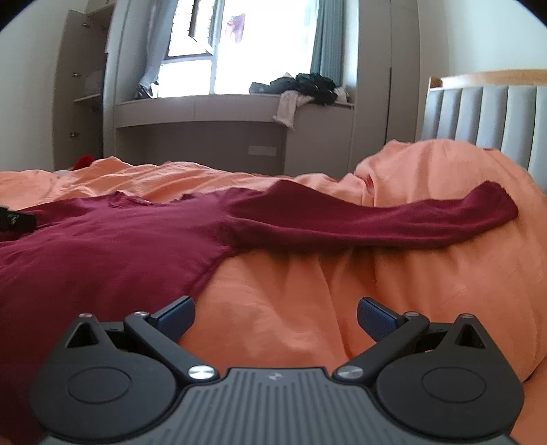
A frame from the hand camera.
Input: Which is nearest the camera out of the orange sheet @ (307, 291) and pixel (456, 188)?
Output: the orange sheet @ (307, 291)
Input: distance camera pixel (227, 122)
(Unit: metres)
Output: approx. 2.108 metres
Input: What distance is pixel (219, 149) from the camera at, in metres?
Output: approx. 2.212 metres
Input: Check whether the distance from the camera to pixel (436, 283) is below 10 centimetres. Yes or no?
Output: no
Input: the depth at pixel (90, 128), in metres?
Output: approx. 1.779 metres
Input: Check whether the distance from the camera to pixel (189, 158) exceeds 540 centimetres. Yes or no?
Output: no
